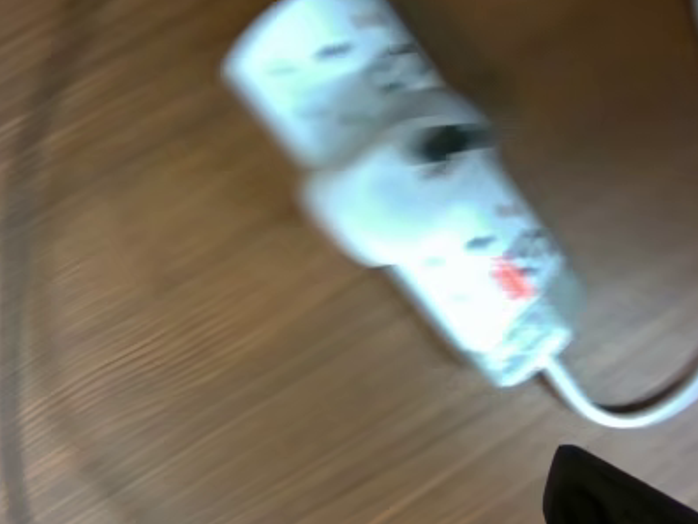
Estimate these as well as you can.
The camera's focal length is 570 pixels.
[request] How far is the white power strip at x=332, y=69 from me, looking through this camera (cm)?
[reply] roughly 24.0 cm
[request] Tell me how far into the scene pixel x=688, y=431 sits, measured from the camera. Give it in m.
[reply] roughly 0.365 m
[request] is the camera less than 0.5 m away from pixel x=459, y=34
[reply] yes
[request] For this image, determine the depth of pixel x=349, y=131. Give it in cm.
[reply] roughly 24.0 cm
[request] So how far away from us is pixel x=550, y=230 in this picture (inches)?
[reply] roughly 12.4 in
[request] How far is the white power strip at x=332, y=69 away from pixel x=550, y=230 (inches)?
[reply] roughly 5.8 in
